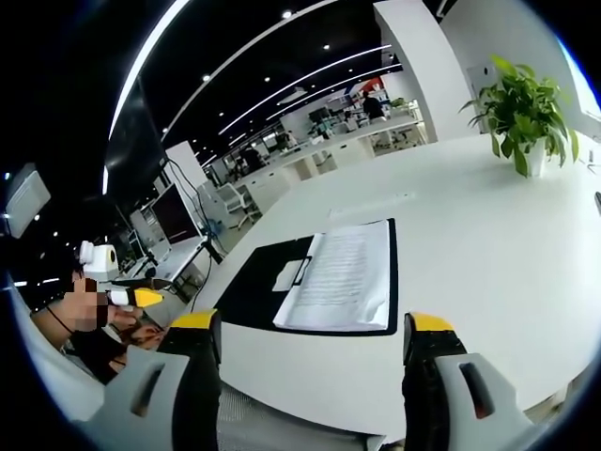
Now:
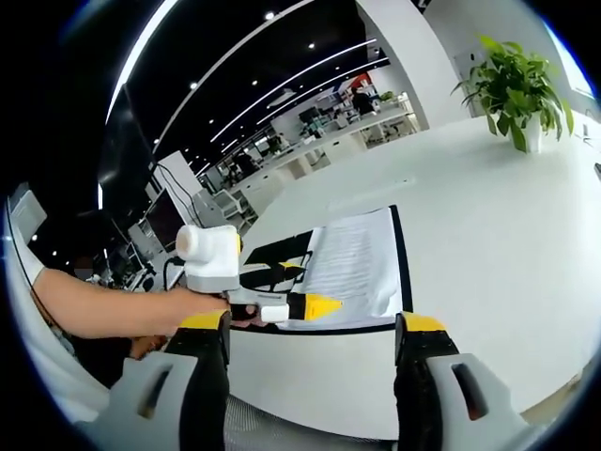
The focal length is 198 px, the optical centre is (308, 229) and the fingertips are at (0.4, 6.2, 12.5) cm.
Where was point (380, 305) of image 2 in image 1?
[368, 313]
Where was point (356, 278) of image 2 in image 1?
[349, 286]
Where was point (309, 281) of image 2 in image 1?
[306, 284]
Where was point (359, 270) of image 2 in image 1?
[353, 278]
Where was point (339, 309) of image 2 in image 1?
[331, 313]
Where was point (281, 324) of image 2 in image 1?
[277, 322]
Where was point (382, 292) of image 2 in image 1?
[372, 301]
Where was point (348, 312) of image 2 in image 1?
[340, 317]
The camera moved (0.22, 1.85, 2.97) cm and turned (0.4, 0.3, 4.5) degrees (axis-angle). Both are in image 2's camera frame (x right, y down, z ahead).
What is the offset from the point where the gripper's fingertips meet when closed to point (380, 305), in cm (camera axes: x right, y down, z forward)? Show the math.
Same point in image 1: (368, 313)
Lens distortion: small
With the camera's turn undone = (368, 313) rotated by (-0.4, -0.3, -4.5) degrees = (374, 310)
Disparity in x = 374 - 380 = -6 px, too small to triangulate
Depth by eye ≈ 25.1 cm
Right of the camera ≈ 10.1 cm
Down from the camera ≈ 10.6 cm
Offset = (right, down, depth) - fingertips = (10.1, 10.6, 25.1) - (0.4, 6.2, 12.5) = (9.7, 4.4, 12.6) cm
Between the fingers? no
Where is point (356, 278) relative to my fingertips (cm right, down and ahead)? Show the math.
Same point in image 1: (349, 286)
Lens distortion: small
With the camera's turn undone = (349, 286) rotated by (-0.4, -0.3, -4.5) degrees = (352, 284)
Disparity in y = 284 - 278 = 6 px, too small to triangulate
Depth by eye ≈ 32.4 cm
Right of the camera ≈ 8.1 cm
Down from the camera ≈ 8.3 cm
Offset = (right, down, depth) - fingertips = (8.1, 8.3, 32.4) - (0.4, 6.2, 12.5) = (7.7, 2.1, 19.9) cm
Between the fingers? no
